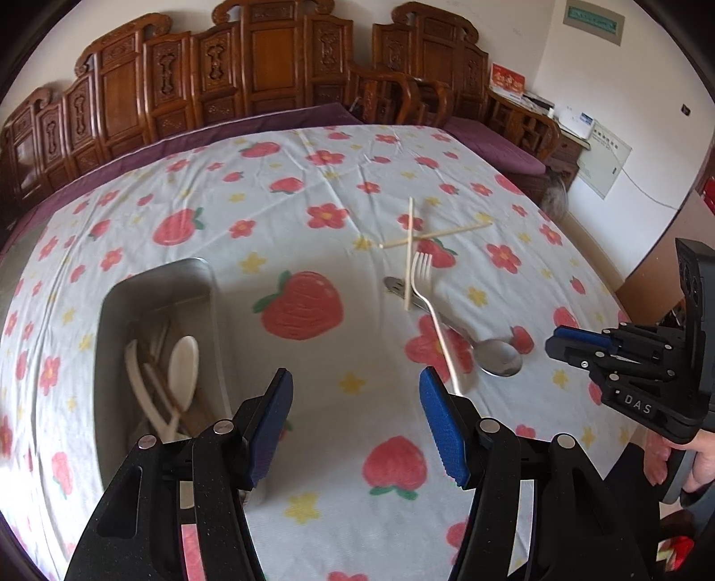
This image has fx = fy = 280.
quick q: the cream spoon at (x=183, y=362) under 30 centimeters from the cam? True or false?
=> True.
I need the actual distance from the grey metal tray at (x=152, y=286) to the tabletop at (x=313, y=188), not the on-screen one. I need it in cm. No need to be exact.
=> 26 centimeters.
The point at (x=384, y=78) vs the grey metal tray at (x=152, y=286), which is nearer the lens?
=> The grey metal tray at (x=152, y=286).
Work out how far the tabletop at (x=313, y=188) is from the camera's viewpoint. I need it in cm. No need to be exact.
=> 38 centimeters.
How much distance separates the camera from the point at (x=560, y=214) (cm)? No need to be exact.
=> 138 centimeters.
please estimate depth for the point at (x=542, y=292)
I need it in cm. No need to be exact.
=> 31 centimeters.
